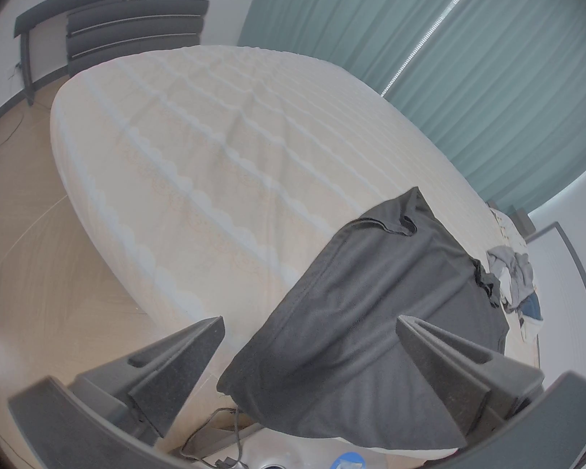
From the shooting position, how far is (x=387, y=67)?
1010 millimetres

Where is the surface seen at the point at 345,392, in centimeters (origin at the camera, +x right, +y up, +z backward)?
(4.5, -14.5, -13.6)

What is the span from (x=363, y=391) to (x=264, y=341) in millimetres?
109

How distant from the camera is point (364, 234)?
230mm

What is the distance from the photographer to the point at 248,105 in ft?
0.90

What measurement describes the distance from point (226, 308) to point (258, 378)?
0.195 feet

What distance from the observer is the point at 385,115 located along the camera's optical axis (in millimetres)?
656

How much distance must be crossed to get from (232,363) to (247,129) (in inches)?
10.91

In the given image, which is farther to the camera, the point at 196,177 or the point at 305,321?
the point at 196,177

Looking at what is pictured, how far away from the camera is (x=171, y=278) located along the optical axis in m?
0.13

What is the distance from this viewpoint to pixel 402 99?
111.0 centimetres

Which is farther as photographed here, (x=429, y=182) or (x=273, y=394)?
(x=429, y=182)

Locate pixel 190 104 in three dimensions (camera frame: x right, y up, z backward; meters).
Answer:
(-0.155, 0.190, -0.225)

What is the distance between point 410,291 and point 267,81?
50.2 centimetres

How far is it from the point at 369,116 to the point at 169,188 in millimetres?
630

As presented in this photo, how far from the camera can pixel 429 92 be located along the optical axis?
95.7 cm

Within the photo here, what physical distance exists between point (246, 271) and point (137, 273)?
9.2 cm

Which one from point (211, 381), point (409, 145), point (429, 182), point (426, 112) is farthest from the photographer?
point (426, 112)

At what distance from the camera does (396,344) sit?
17.1 cm

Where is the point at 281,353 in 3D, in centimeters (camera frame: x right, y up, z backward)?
(-1.0, -9.4, -13.3)

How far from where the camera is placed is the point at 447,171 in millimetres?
696

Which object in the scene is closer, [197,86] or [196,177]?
[196,177]

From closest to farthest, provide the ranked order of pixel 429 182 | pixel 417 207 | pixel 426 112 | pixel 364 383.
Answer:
pixel 364 383 → pixel 417 207 → pixel 429 182 → pixel 426 112
